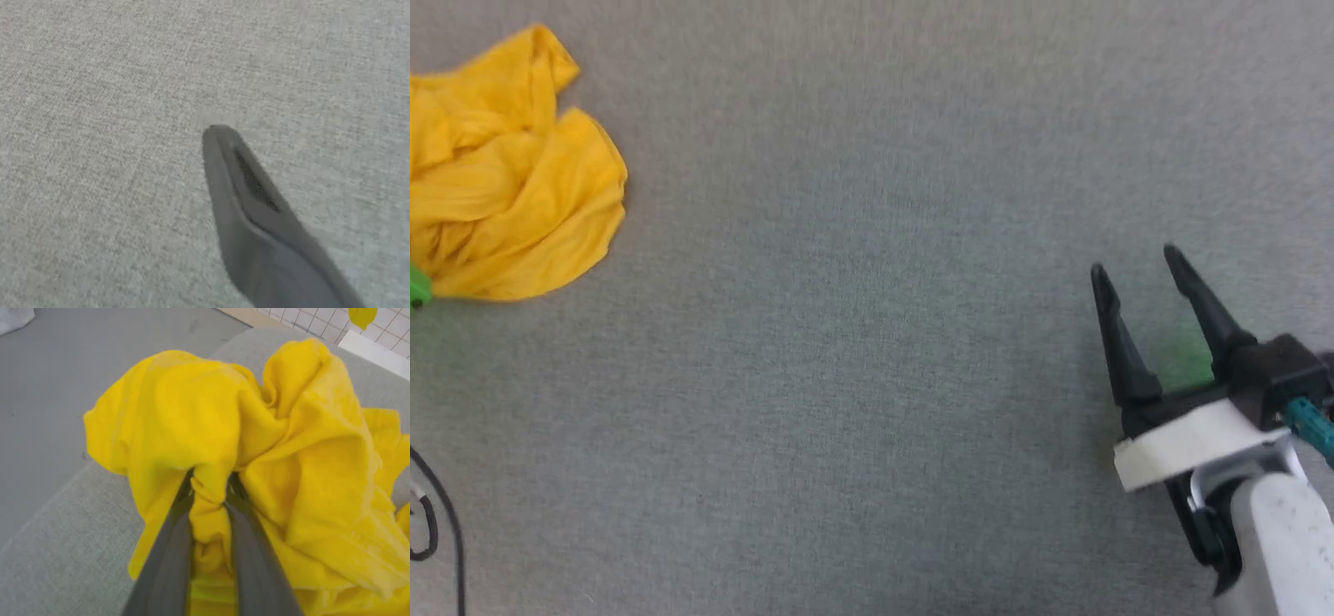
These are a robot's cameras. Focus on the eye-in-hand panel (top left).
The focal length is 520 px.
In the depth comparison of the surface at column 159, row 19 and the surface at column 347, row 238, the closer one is the surface at column 347, row 238.
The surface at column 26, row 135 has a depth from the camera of 15 centimeters.
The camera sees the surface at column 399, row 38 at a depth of 20 centimeters.
